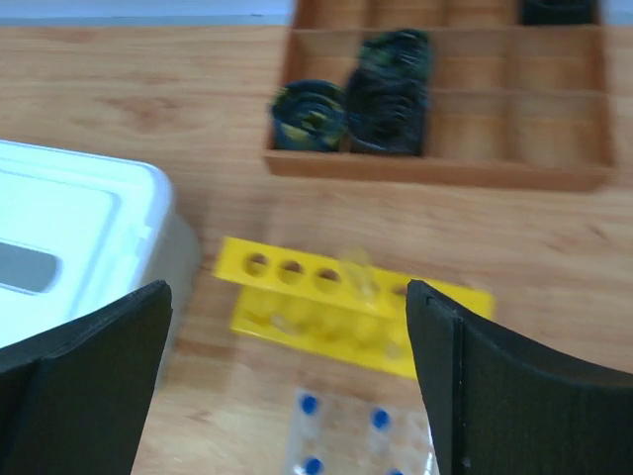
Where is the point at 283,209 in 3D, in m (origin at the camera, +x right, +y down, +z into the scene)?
(-0.037, -0.032, 0.476)

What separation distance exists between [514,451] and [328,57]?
527 millimetres

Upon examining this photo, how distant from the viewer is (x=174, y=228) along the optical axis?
14.80 inches

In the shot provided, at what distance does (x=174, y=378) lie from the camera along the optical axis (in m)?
0.432

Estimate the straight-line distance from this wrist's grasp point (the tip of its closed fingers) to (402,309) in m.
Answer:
0.206

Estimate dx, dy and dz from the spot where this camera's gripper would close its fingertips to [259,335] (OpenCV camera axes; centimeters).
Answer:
(-4.6, 7.9, 27.2)

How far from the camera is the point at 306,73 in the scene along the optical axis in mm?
528

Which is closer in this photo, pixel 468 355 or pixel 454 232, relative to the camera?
pixel 468 355

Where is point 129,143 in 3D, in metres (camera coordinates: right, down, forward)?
(-0.240, -0.120, 0.536)

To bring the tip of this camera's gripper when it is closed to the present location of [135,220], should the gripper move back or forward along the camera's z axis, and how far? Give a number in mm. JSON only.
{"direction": "forward", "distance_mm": 179}

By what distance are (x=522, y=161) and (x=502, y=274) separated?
0.401 feet

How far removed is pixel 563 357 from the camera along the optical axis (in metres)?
0.082

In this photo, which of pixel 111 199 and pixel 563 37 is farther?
pixel 563 37

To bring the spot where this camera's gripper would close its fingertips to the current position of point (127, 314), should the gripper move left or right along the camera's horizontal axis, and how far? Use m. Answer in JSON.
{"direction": "left", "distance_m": 0.040}

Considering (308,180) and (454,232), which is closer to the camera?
(454,232)

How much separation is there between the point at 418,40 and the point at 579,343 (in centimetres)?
33.4

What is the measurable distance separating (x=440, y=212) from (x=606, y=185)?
166 mm

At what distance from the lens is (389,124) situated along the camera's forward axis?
1.455ft

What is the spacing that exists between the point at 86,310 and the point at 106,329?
0.245 m

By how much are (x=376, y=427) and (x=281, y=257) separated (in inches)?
7.02

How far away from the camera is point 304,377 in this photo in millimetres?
416

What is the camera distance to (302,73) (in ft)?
1.723

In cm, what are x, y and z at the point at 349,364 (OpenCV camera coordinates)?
(3.2, 12.3, 41.3)

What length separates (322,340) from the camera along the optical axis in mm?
410

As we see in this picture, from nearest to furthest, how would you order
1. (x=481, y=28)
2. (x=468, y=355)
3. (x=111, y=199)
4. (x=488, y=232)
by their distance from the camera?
(x=468, y=355) < (x=111, y=199) < (x=488, y=232) < (x=481, y=28)

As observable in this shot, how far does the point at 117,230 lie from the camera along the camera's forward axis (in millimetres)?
329

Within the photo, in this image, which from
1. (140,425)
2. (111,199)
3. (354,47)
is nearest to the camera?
(140,425)
